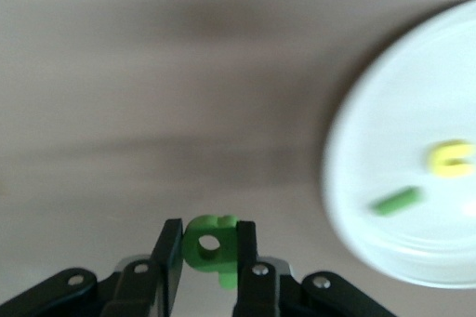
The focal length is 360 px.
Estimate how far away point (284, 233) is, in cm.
26.3
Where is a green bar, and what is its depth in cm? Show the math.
Location: (410, 195)
Edges: (375, 211), (421, 191)
Size in the image = sqrt((421 - 375)^2 + (211 - 191)^2) = 50 px
True size: about 3.4 cm
Depth = focal length * true size / size in the image = 360 * 3.4 / 50 = 24.5 cm
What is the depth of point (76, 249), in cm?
27.0
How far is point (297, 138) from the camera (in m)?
0.24
